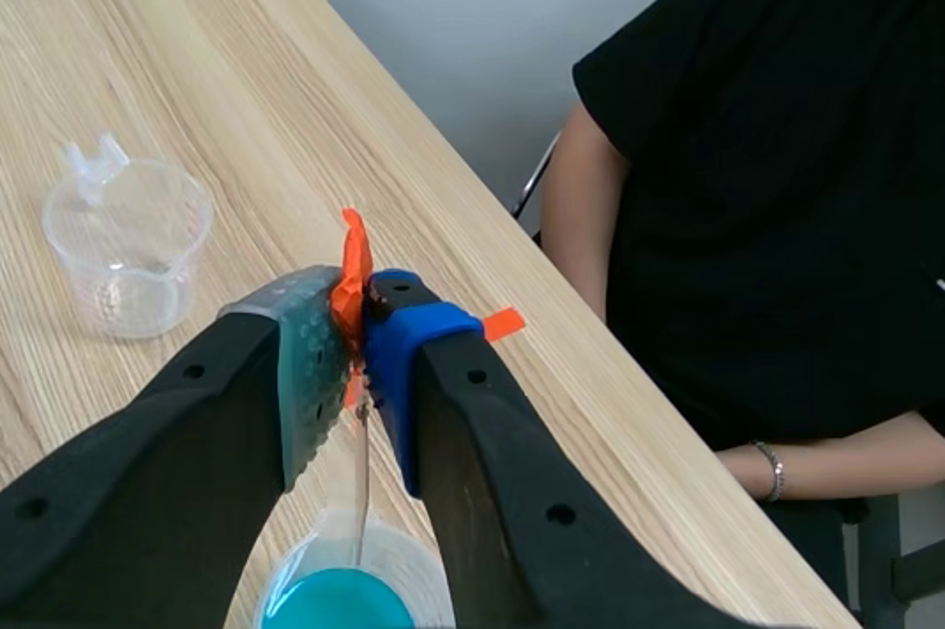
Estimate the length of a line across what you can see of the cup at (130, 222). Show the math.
Physical span ~ 11.1 cm
Endpoints: (88, 323), (157, 160)
Span in the image = sqrt((157 - 88)**2 + (323 - 160)**2) = 177 px
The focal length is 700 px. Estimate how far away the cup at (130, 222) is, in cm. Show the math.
Depth = focal length * physical span / span in the image = 700 * 11.1 / 177 = 43.9 cm
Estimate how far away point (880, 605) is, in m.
1.15
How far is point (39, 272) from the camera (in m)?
0.47
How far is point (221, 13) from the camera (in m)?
0.69
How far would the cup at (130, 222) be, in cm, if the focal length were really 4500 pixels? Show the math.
Depth = focal length * physical span / span in the image = 4500 * 11.1 / 177 = 282.2 cm
